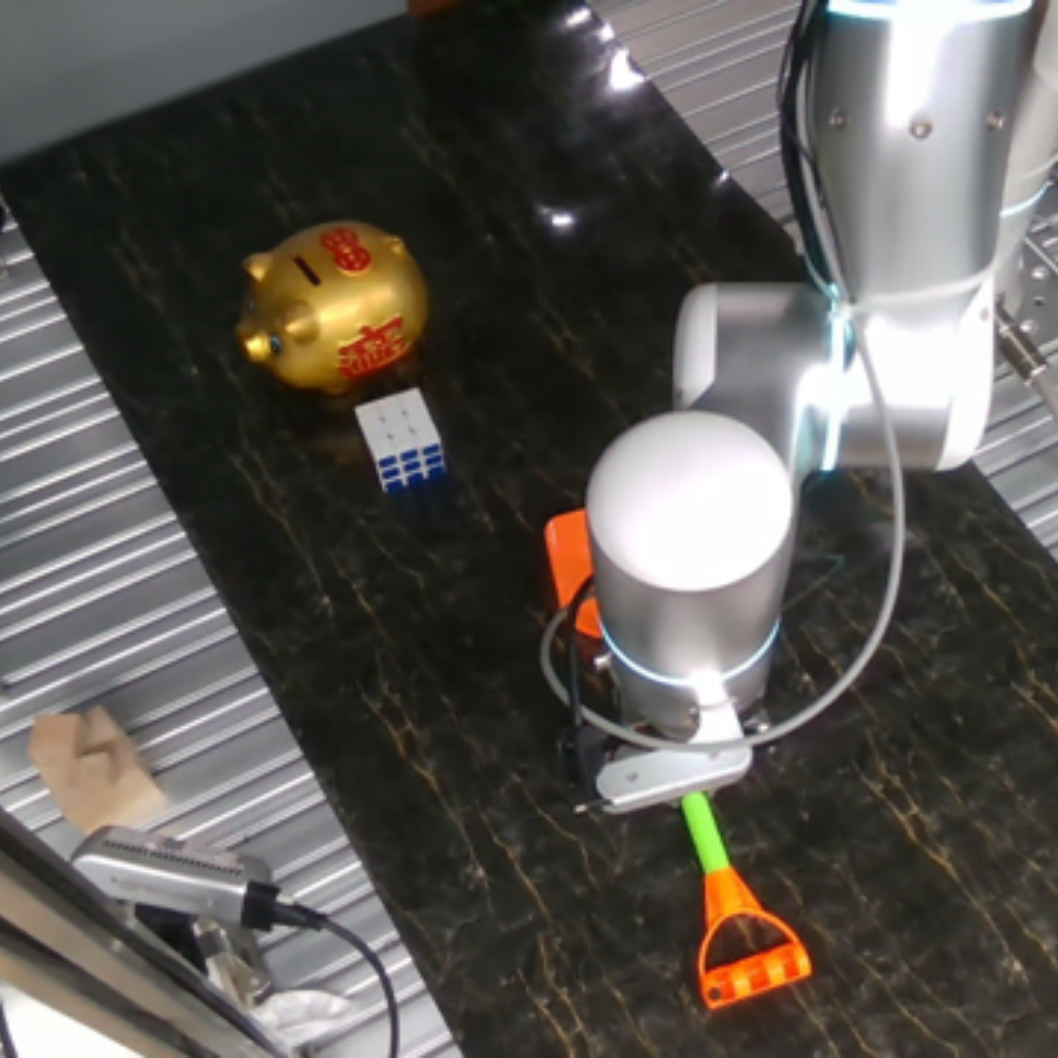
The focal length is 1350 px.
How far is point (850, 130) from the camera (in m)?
0.63
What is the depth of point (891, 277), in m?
0.66
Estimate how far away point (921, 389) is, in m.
0.68
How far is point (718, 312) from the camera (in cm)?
69.5
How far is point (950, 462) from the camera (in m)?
0.72
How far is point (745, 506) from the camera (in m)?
0.58
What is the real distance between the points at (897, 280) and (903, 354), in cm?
3.8
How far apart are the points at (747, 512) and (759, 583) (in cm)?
5.6
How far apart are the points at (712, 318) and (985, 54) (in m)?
0.18
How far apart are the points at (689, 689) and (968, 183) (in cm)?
28.8
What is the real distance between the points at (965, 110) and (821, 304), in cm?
12.4
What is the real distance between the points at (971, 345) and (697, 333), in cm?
13.7
